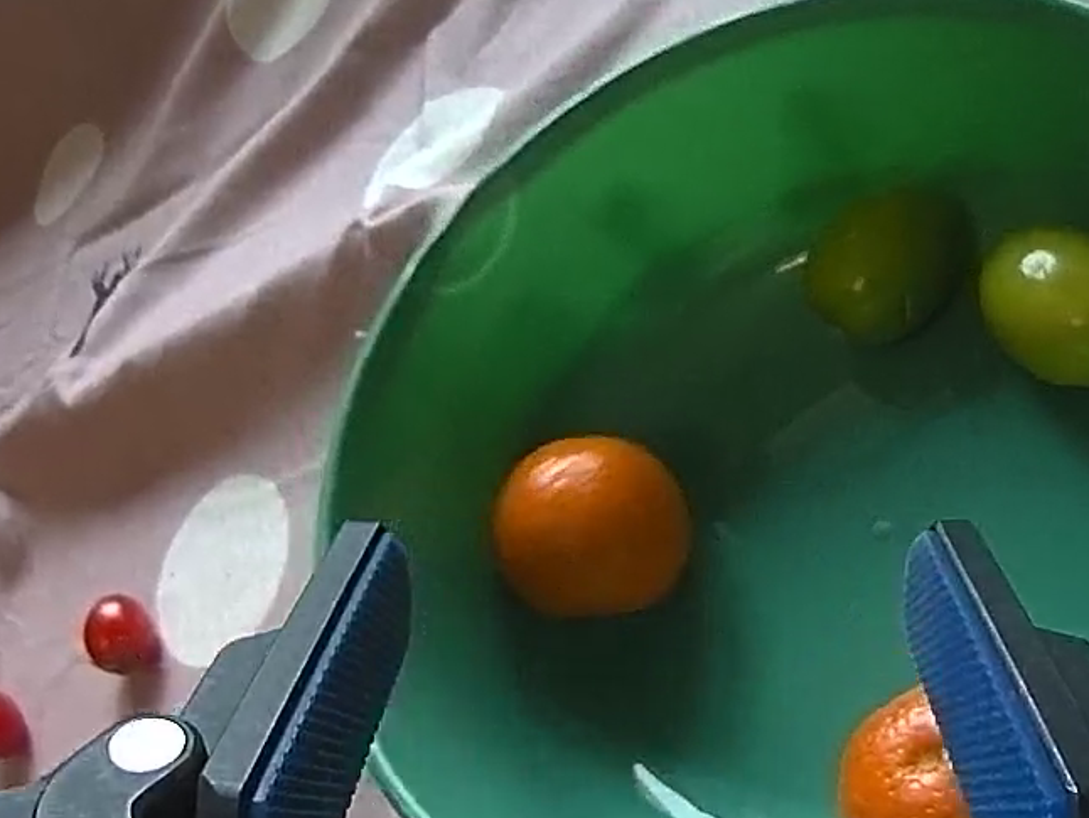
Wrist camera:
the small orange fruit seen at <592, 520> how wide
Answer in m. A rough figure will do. Around 0.05m.
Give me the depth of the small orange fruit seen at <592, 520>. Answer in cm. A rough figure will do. Around 23cm.
